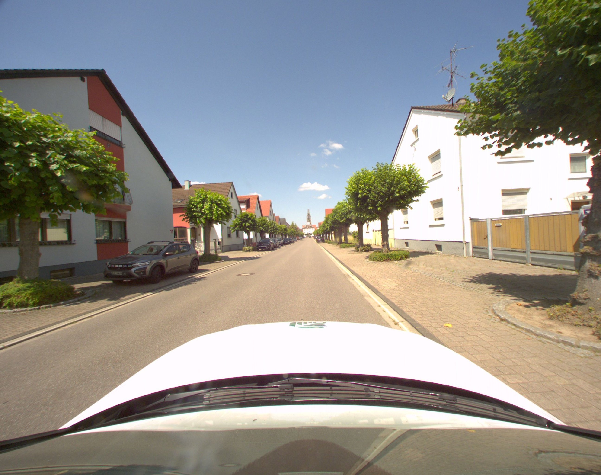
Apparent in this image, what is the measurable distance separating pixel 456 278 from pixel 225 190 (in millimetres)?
28923

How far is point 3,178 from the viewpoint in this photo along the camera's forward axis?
5212 millimetres

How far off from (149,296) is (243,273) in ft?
12.5

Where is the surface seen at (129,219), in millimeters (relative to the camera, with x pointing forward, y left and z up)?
(13426, 10461, 983)

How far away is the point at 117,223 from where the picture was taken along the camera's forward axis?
13074 mm

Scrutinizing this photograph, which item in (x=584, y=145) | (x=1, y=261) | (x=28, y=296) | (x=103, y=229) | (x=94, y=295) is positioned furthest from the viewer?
(x=103, y=229)

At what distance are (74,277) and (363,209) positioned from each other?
45.8 feet

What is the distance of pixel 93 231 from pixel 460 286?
50.7 ft

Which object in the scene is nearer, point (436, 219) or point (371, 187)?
point (371, 187)

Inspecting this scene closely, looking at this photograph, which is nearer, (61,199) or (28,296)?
(28,296)

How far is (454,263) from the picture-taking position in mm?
9051

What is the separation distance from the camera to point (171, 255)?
9530mm

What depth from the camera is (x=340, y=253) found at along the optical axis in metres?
18.5

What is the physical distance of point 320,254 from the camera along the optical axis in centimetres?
1890

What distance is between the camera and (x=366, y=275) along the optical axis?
815 cm

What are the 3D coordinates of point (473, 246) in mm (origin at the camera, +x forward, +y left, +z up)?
(10334, -7747, -450)

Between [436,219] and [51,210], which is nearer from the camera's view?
[51,210]

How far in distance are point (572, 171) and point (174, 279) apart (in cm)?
1859

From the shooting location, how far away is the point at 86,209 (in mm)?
6725

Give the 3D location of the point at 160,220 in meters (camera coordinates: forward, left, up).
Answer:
(16.26, 10.43, 1.14)

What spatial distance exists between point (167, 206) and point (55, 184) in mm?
12113

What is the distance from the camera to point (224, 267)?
42.0 feet

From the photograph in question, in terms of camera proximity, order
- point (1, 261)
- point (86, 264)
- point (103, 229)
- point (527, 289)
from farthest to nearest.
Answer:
point (103, 229), point (86, 264), point (1, 261), point (527, 289)
